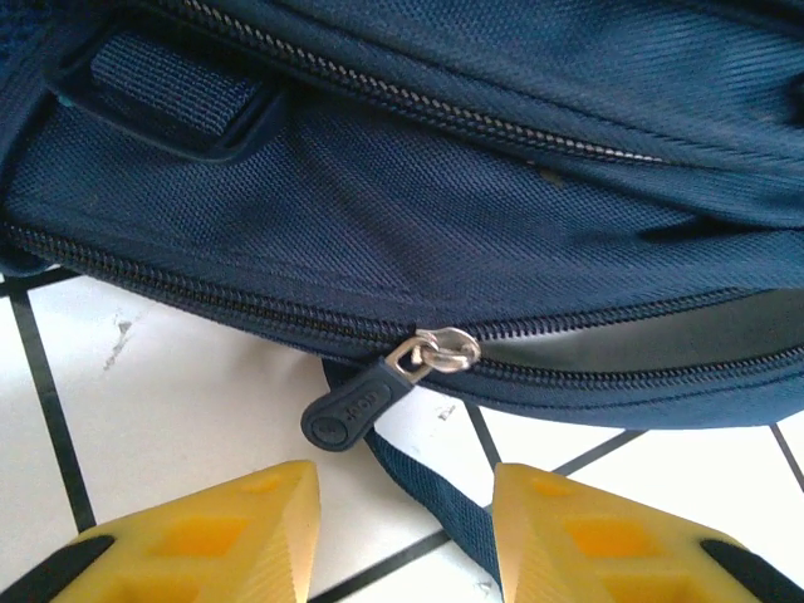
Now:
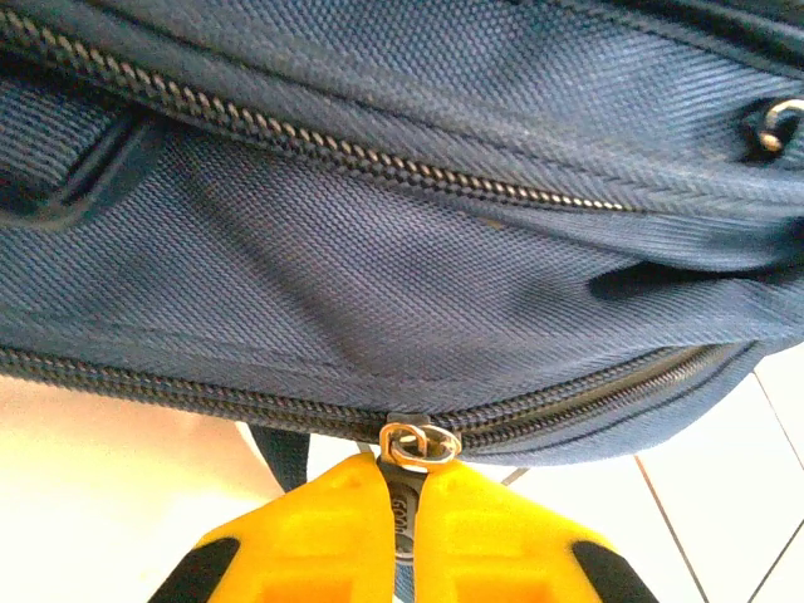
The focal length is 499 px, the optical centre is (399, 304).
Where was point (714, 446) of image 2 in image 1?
out of view
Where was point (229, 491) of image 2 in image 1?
hidden
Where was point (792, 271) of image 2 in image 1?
out of view
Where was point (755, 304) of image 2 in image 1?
out of view
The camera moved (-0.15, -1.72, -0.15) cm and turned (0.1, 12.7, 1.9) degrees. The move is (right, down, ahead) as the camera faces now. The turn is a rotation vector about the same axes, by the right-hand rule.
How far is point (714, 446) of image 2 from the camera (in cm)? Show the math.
Same point in image 1: out of view, so can't triangulate
Depth by eye ~ 21.6 cm
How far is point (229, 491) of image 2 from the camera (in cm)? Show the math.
Same point in image 1: hidden, so can't triangulate
Depth by eye ~ 12.7 cm
